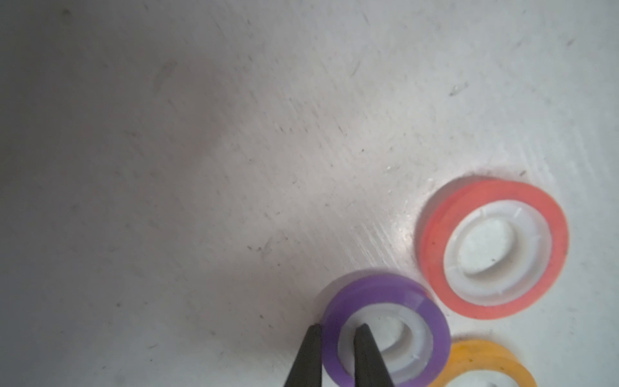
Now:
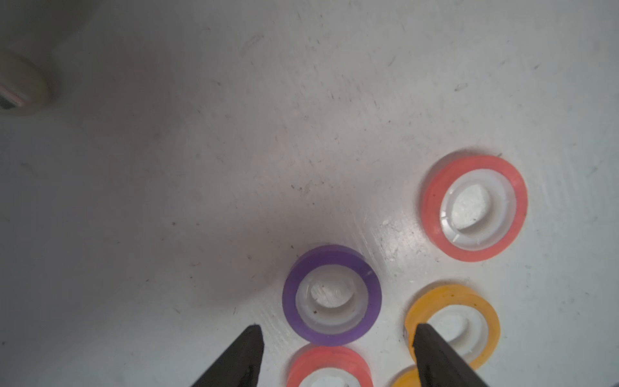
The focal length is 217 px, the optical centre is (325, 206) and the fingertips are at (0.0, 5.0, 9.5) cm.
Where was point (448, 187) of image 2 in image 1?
[452, 232]
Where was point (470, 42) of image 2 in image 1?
[467, 22]
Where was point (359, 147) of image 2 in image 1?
[326, 188]
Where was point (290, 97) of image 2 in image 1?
[226, 138]
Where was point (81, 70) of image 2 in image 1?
out of view
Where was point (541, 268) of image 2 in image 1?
[590, 310]
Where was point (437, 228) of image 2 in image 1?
[442, 283]
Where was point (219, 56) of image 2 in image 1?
[126, 99]
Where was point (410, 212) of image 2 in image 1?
[406, 261]
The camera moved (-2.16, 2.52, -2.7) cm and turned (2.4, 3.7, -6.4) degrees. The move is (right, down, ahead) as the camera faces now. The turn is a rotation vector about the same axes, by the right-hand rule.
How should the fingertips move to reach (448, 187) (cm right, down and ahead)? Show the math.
Match in image 1: (452, 232)
Lens distortion: small
Without the rotation = (452, 232) rotated by (-2.4, -3.7, 6.4) degrees = (431, 253)
Shift in y = 253 - 187 = 66 px
Pixels from centre = 253 - 206 = 47 px
Depth = (focal length * move down - pixels from centre * move ahead) / shift = (217 * 2.52 - 47 * (-2.7)) / 66 = (546.84 - (-126.9)) / 66 = 673.74 / 66 = 10.2 cm
Right of the camera = (x - centre x) * depth / focal length = (448 - 325) * 10.2 / 217 = 5.8 cm
Down from the camera = (y - centre y) * depth / focal length = (187 - 206) * 10.2 / 217 = -0.9 cm
Offset = (right, down, depth) - fingertips = (5.8, -0.9, 10.2) - (0.0, 5.0, 9.5) = (5.8, -5.9, 0.7) cm
Between the fingers? no
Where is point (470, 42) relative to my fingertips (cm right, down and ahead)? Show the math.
Match in image 1: (467, 22)
Lens distortion: small, but non-square pixels can throw off triangulation
Depth ~ 10.3 cm
Right of the camera ~ 6.9 cm
Down from the camera ~ -7.4 cm
Offset = (right, down, depth) - fingertips = (6.9, -7.4, 10.3) - (0.0, 5.0, 9.5) = (6.9, -12.4, 0.8) cm
Between the fingers? no
